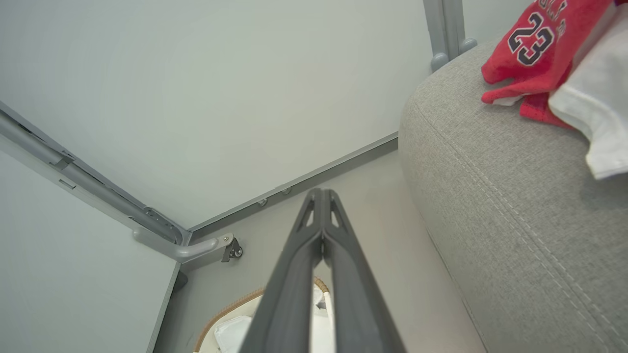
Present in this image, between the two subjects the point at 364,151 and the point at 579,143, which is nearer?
the point at 579,143

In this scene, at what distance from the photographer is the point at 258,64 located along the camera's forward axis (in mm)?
546

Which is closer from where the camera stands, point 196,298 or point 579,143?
point 579,143

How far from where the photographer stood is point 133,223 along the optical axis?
690 millimetres

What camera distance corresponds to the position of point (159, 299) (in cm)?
66.8

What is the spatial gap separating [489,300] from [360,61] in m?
0.52

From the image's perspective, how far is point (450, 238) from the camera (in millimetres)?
258

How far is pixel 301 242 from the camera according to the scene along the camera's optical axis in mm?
75

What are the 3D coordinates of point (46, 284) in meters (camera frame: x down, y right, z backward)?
(0.226, -0.555, -0.466)

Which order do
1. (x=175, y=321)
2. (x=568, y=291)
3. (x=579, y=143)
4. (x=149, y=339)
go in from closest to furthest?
(x=568, y=291) < (x=579, y=143) < (x=149, y=339) < (x=175, y=321)

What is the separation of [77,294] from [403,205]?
78.5 centimetres

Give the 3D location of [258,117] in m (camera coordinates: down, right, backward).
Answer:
(-0.154, -0.143, -0.629)

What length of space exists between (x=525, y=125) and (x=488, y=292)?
150 mm

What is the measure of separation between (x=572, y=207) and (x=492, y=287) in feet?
0.29

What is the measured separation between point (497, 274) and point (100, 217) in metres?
0.83

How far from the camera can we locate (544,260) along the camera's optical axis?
0.514 ft

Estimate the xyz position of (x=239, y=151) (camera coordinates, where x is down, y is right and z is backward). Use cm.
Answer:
(-7.0, -21.3, -69.1)

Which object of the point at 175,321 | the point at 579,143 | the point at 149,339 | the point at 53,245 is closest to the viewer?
the point at 579,143

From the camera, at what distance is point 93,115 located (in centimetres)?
57.5

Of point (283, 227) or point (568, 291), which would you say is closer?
point (568, 291)

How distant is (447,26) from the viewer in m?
0.53

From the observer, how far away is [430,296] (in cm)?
45.2

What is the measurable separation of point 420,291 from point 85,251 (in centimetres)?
76.5
